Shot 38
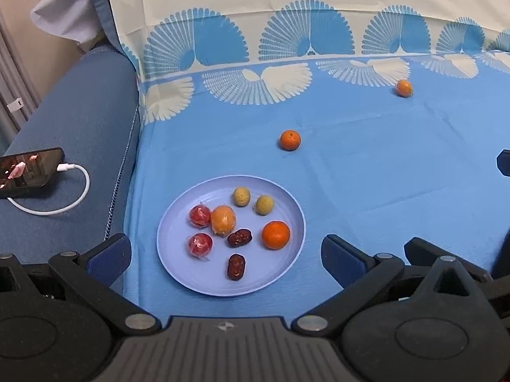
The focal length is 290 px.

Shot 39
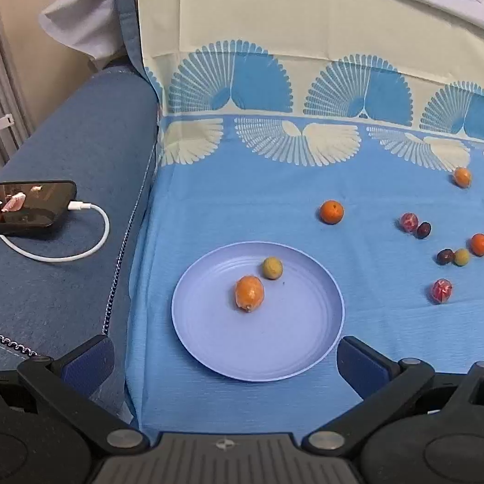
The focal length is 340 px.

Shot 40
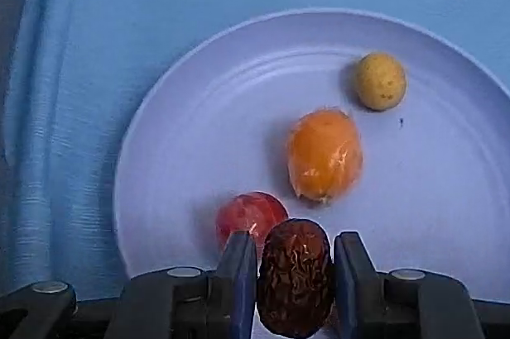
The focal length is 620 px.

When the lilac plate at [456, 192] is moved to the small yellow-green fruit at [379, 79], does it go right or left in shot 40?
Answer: Left.
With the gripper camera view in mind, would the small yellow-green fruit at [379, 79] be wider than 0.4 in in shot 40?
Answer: Yep.
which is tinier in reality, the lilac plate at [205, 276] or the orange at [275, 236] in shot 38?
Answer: The orange.
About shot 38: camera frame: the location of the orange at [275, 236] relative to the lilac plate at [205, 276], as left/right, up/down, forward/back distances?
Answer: 3.5 in to the right, 2.1 in up, 0.4 in forward.
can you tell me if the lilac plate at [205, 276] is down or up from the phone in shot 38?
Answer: Down.
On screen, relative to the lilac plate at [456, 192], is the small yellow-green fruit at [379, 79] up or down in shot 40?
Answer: Up.
